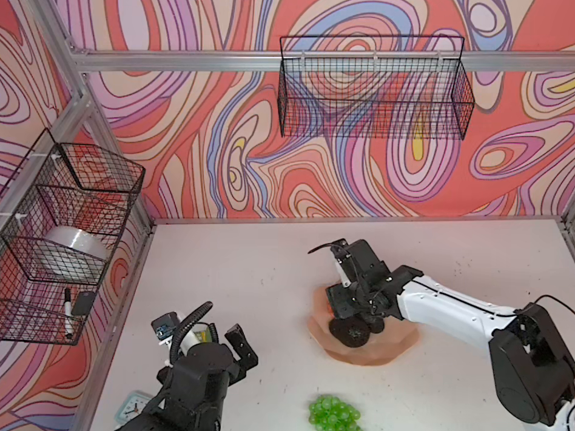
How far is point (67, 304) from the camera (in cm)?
74.4
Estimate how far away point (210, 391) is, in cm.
54.4
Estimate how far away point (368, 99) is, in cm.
101.3
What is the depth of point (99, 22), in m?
0.870
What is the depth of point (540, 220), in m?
1.282
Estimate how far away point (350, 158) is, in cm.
113.3
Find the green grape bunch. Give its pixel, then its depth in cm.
(330, 415), 83.5 cm
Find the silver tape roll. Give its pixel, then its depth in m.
(63, 252), 0.708 m
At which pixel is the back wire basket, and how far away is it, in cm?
(401, 87), 100.0 cm
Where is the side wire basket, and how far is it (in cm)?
(37, 261), 72.5 cm
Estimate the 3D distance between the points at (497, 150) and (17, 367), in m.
1.127
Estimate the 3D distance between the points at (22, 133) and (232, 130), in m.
0.423
